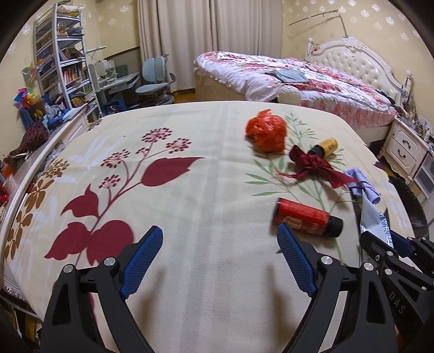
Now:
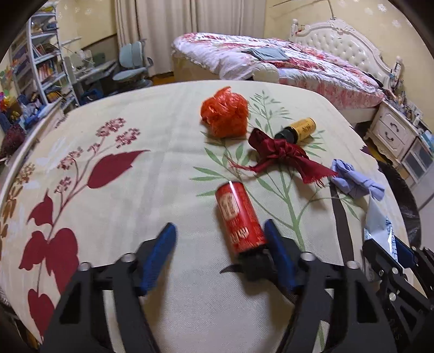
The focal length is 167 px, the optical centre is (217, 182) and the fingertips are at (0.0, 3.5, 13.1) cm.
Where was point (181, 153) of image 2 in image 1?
[234, 162]
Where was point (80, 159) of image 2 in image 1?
[129, 160]
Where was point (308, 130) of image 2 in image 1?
[332, 148]
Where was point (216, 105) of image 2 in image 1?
[262, 124]
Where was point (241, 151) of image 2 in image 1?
[283, 163]
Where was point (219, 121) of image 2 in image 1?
[266, 138]
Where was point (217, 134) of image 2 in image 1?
[263, 148]
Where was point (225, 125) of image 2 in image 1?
[270, 141]
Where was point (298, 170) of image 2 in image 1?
[327, 178]
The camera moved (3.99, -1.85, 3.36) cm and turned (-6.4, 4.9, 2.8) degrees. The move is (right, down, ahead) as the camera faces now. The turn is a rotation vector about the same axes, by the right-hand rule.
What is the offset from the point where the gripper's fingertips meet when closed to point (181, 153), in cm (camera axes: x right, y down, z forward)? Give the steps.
Match in image 1: (234, 162)
Lens distortion: small
Without the rotation = (234, 162) rotated by (6.4, -4.9, -2.8) degrees = (218, 142)
Disparity in x = 218 − 181 = 37 px
Pixels from centre = 218 − 217 = 1 px
Depth = (focal length × move right − pixels from centre × move ahead) ÷ disparity = (167 × 3.99 − 1 × 3.36) ÷ 37 = (666.33 − 3.36) ÷ 37 = 662.97 ÷ 37 = 17.9 cm
Right of the camera ≈ -4.0 cm
Down from the camera ≈ -3.2 cm
From the fingertips = (right, down, depth) − fingertips = (-4.0, -3.2, 17.9) − (0.0, 3.5, 13.1) = (-4.0, -6.7, 4.8) cm
Between the fingers? no
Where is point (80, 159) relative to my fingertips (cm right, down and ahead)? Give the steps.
Match in image 1: (129, 160)
Lens distortion: too large to triangulate
Estimated depth ≈ 17.7 cm
Right of the camera ≈ -19.7 cm
Down from the camera ≈ -3.3 cm
From the fingertips = (right, down, depth) − fingertips = (-19.7, -3.3, 17.7) − (0.0, 3.5, 13.1) = (-19.7, -6.8, 4.6) cm
Between the fingers? no
